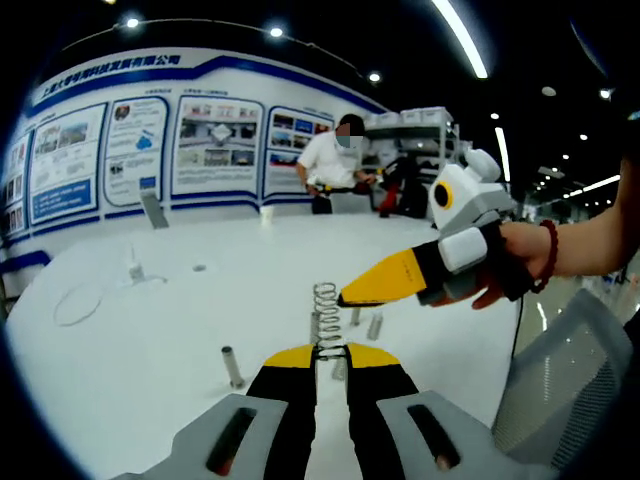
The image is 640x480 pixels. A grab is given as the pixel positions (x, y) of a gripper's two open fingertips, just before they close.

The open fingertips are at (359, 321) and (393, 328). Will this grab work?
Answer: No

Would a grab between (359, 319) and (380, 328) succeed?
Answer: No

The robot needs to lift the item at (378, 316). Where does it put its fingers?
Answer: [[363, 324], [386, 329]]

